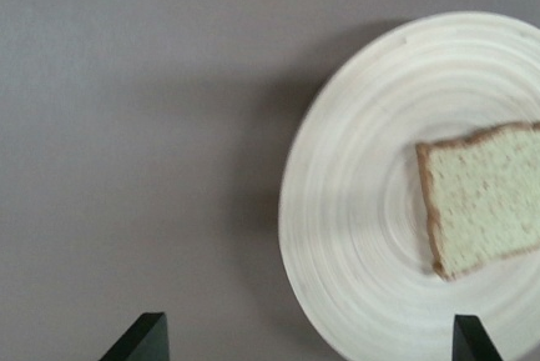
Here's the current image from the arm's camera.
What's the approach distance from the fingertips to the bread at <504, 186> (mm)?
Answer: Still 245 mm.
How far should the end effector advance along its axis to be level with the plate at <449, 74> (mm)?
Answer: 228 mm forward.
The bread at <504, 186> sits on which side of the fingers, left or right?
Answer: I'm going with right.
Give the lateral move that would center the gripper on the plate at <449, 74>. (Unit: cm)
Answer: Close to 9.6 cm to the right.
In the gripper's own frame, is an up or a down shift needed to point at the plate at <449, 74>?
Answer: You'd move up.
